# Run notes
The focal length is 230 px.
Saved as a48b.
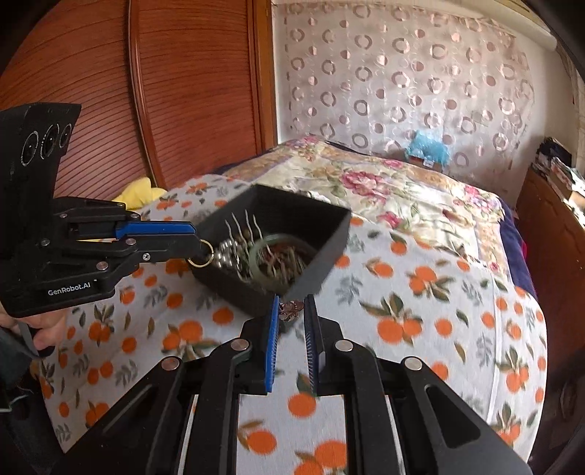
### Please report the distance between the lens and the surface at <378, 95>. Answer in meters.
1.458 metres

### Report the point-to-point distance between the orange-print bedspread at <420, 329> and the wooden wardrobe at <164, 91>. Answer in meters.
1.064 metres

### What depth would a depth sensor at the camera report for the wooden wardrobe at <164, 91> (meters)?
0.647 metres

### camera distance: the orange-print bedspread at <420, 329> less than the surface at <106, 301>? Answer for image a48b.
Yes

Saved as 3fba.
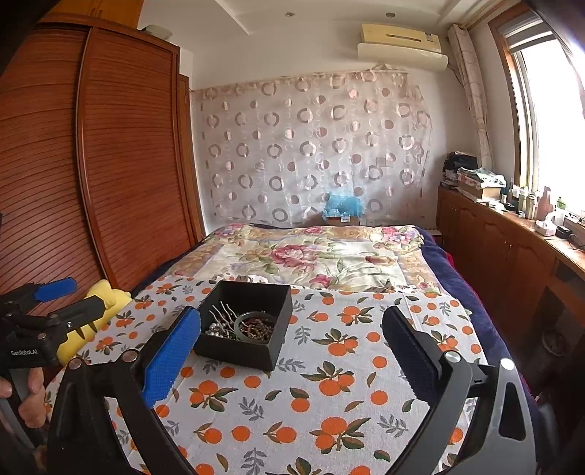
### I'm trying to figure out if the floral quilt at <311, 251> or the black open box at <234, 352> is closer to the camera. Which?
The black open box

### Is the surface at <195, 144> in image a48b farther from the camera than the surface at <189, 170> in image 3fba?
No

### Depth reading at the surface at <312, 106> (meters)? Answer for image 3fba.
1.756 metres

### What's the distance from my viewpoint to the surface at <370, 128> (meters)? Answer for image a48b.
1.687 metres

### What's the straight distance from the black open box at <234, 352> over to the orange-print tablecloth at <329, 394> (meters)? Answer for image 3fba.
0.130 metres

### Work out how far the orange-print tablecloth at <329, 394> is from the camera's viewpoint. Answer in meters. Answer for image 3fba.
0.224 metres

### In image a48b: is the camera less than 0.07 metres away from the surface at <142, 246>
No

